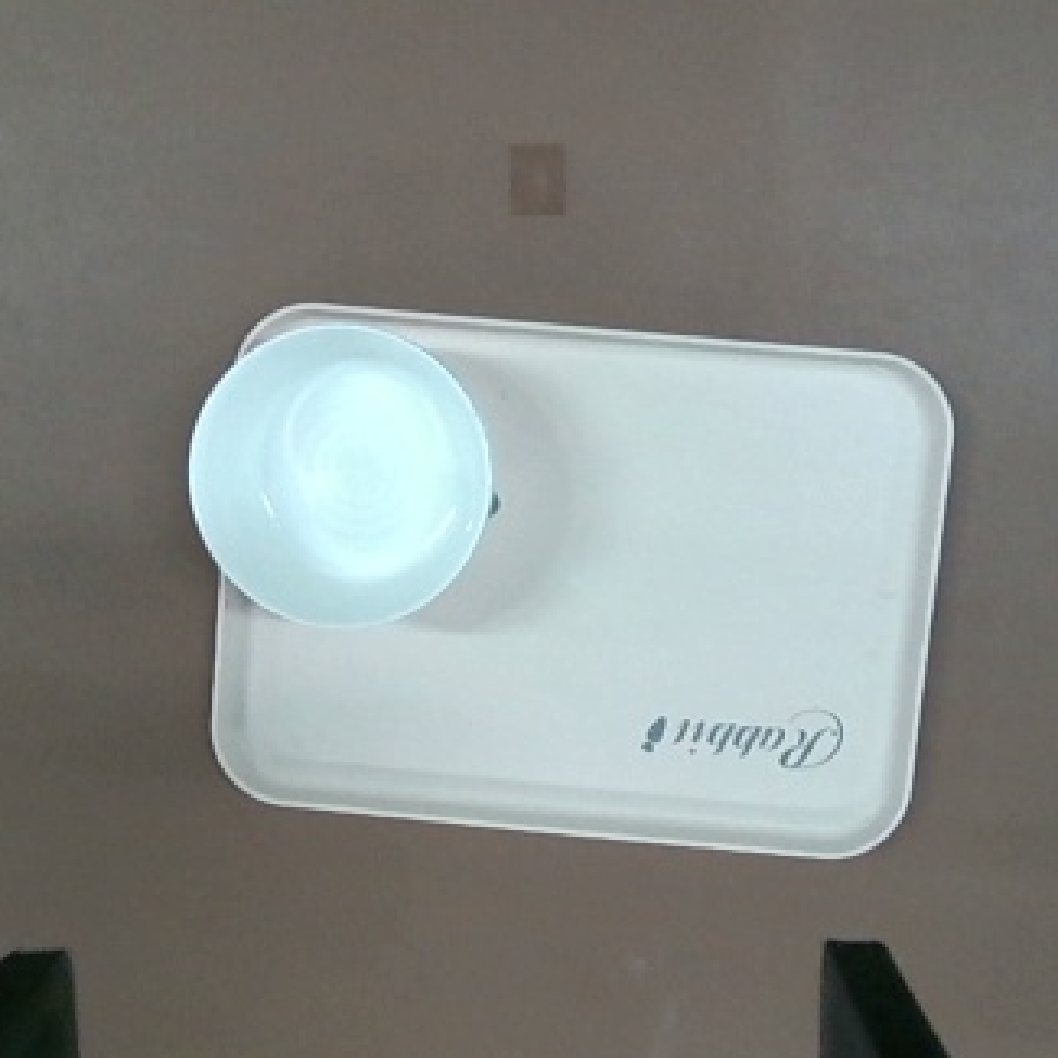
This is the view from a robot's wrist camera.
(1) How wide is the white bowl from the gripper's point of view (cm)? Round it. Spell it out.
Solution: Twelve centimetres
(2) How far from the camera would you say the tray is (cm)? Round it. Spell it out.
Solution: Fifty-five centimetres
